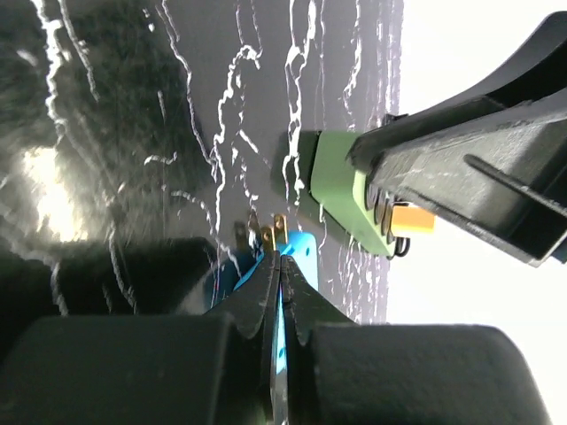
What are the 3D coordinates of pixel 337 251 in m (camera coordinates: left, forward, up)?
(-0.047, 0.303, -0.032)

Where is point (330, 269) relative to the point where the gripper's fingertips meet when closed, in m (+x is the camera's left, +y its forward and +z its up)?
(-0.040, 0.140, -0.026)

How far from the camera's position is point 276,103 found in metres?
0.171

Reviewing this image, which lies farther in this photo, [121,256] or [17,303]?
[121,256]

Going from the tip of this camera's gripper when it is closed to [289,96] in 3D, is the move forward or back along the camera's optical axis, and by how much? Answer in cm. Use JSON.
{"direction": "forward", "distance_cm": 3.3}

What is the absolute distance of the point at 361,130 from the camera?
330 mm

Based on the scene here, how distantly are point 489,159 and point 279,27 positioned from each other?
0.111 metres

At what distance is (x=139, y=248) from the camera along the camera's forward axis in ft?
0.340

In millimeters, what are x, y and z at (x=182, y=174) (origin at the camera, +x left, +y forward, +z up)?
(35, 116, 14)

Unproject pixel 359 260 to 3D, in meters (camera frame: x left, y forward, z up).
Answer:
(-0.084, 0.388, -0.051)

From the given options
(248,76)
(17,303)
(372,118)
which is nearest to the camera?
(17,303)

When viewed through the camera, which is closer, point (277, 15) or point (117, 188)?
point (117, 188)

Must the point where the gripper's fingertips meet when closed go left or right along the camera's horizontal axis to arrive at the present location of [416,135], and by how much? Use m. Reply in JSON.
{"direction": "right", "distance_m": 0.059}

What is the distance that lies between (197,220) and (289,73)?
98mm

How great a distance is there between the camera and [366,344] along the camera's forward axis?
0.106 feet

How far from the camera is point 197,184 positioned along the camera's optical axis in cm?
12.4

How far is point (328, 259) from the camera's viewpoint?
0.920 ft

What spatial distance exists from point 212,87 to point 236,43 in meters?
0.024

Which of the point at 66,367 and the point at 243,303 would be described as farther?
the point at 243,303

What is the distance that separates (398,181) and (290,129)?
8.3 centimetres

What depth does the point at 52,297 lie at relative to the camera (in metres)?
0.081

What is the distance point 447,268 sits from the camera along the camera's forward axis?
25.40 inches

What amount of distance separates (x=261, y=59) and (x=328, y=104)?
0.308 feet

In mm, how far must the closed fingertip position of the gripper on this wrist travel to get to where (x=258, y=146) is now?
53

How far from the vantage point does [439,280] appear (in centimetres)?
66.2

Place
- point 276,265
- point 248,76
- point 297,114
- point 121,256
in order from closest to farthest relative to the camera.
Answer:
point 121,256 < point 276,265 < point 248,76 < point 297,114

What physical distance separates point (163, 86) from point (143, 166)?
0.025 m
